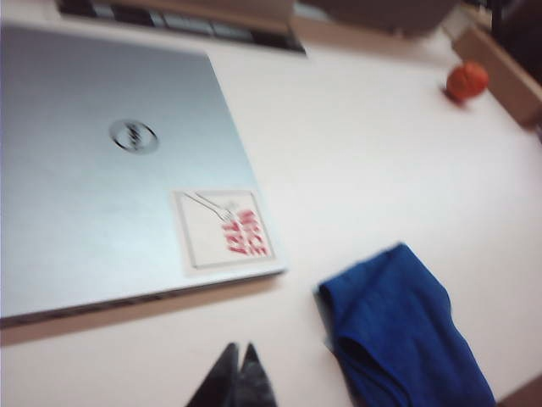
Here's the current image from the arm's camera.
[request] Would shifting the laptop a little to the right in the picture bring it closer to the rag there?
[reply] Yes.
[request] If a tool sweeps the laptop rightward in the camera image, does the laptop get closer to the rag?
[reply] Yes.
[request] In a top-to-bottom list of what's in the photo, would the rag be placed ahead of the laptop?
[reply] No.
